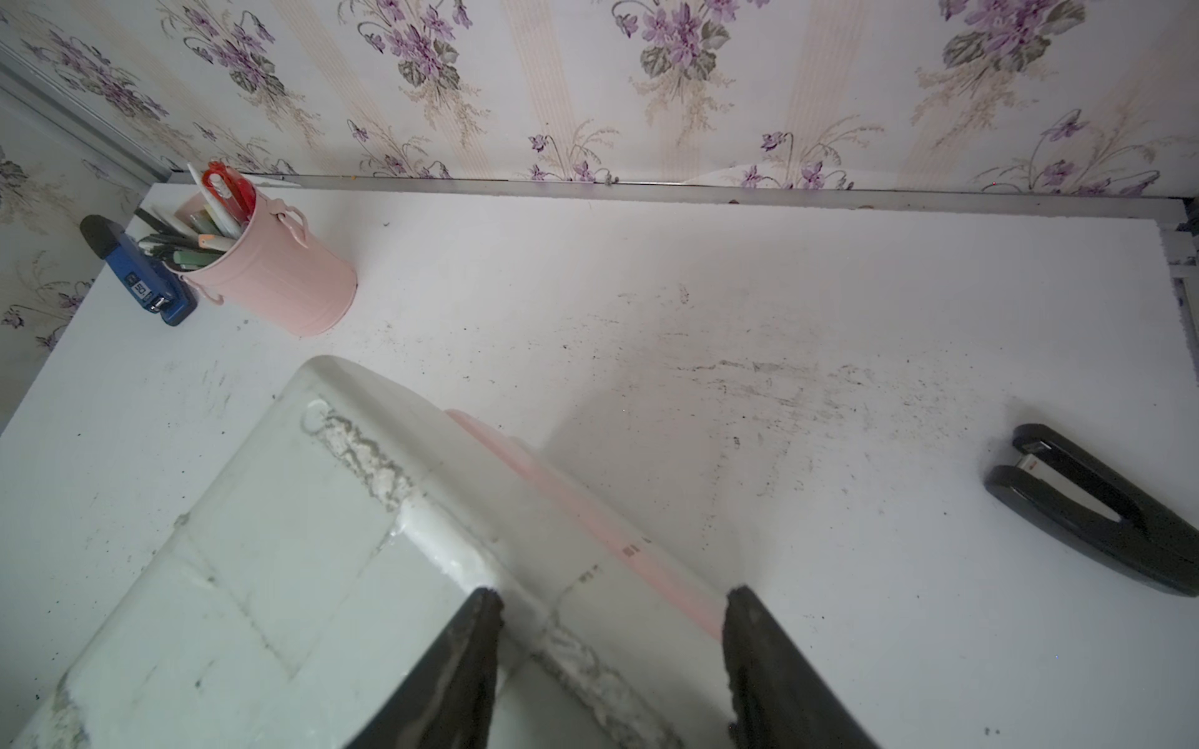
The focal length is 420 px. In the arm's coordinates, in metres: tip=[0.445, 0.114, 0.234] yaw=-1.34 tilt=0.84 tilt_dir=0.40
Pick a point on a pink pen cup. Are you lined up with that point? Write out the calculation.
Pink pen cup: pixel (281, 274)
Where the gripper would land if lowered vertically: (606, 611)
Error right in the picture ≈ -0.326 m
Error up in the picture ≈ 0.219 m
Picture right, in the arm's axes = (cos(yaw), sin(yaw)) = (cos(-1.34), sin(-1.34)) = (0.229, -0.973)
Picture up, in the arm's axes = (-sin(yaw), cos(yaw)) = (0.973, 0.229)
Move = error right × picture right + error up × picture up = -0.326 × (0.229, -0.973) + 0.219 × (0.973, 0.229) = (0.138, 0.367) m
Target = tip + move = (0.445, 0.114) + (0.138, 0.367) = (0.583, 0.481) m
Length of the move = √(0.138² + 0.367²) = 0.392 m
Lined up (within 0.02 m)? 0.392 ≥ 0.02, so no
